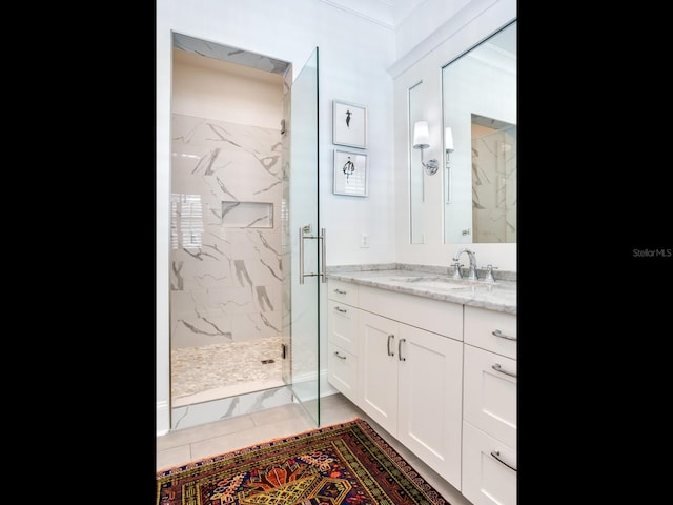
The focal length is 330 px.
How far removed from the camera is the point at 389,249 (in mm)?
2426

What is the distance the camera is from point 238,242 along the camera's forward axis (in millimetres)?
3215

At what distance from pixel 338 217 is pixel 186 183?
5.29ft

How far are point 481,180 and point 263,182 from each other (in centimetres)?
215

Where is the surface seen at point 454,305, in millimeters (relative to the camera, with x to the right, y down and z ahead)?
(422, 190, 1173)

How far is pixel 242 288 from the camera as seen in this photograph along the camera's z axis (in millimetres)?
3223

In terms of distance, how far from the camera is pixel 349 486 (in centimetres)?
130

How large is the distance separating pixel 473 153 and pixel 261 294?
2312mm

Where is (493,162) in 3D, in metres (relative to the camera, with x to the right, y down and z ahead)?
(0.83, -0.48, 1.74)

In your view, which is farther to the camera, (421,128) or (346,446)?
(421,128)

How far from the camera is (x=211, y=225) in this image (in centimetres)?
310

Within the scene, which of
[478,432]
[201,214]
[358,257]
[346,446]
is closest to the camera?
[478,432]

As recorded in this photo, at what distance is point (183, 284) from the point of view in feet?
9.84

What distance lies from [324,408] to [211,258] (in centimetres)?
181

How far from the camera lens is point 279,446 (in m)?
1.58

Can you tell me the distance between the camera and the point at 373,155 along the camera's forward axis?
2371mm

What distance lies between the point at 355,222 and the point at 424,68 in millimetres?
1090

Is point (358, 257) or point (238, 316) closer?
point (358, 257)

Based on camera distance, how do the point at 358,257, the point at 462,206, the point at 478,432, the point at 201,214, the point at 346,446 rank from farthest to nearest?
the point at 201,214, the point at 358,257, the point at 462,206, the point at 346,446, the point at 478,432

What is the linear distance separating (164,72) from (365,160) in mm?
1295

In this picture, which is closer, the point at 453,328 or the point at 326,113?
the point at 453,328

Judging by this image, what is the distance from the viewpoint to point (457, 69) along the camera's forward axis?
1937 mm

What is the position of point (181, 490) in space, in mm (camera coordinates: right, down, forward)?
(-617, 948, 1308)
